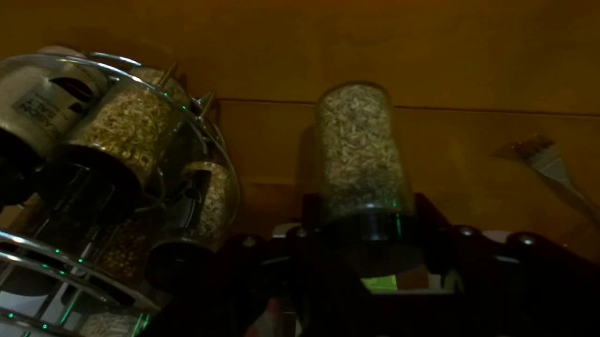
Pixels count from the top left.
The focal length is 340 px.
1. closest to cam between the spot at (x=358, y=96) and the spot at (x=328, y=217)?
the spot at (x=328, y=217)
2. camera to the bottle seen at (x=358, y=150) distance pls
about 16 cm
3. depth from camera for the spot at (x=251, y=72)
about 23 cm
